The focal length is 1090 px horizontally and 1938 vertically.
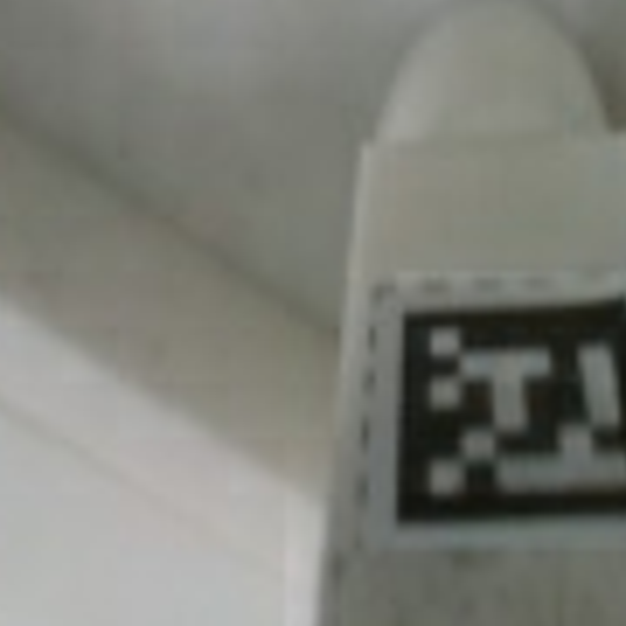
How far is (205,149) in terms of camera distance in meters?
0.15

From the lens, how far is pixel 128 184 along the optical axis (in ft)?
0.50

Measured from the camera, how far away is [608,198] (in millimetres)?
99

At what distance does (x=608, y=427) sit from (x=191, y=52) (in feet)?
0.26

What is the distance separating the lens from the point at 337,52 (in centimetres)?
14.5

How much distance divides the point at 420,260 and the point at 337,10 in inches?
2.07

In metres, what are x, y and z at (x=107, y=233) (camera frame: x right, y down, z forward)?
(-0.026, -0.006, 0.146)

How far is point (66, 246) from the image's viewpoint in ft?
0.46

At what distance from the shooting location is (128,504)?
0.13m

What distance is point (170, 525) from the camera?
0.13m

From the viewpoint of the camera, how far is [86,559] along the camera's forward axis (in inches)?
5.31

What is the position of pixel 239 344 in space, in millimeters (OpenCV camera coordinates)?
(-9, 2, 144)

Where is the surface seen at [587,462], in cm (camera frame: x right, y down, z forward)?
(2.0, 0.6, 7.7)

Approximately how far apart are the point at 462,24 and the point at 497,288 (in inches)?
2.04

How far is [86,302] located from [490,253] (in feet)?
0.20

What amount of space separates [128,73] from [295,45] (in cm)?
2.2

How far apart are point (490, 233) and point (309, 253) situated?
0.06 meters

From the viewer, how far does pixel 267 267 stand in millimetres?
153
